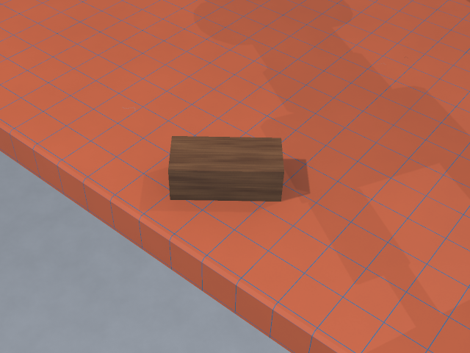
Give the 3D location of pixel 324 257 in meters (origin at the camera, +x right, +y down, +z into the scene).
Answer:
(0.049, 0.044, 0.341)

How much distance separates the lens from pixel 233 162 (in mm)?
359

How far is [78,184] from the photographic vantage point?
0.386 meters

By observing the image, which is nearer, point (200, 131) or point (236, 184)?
point (236, 184)

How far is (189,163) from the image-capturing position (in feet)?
1.173

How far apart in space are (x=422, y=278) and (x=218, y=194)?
12.2 cm

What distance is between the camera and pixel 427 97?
1.475ft

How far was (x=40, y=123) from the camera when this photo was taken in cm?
41.7

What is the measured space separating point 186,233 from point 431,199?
148 millimetres

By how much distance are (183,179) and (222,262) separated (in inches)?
2.15

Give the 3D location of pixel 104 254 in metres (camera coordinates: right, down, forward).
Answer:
(-0.268, 0.159, 1.290)

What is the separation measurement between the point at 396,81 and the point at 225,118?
134mm

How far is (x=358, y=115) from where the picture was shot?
0.433 metres

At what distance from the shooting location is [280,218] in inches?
14.20

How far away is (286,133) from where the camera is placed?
1.366 feet

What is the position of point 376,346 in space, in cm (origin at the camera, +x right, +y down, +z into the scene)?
(6.8, 8.1, 30.2)

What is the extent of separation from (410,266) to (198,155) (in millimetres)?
132

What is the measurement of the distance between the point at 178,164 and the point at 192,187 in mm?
16

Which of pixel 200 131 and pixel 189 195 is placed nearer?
pixel 189 195

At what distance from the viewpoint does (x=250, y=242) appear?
347 mm
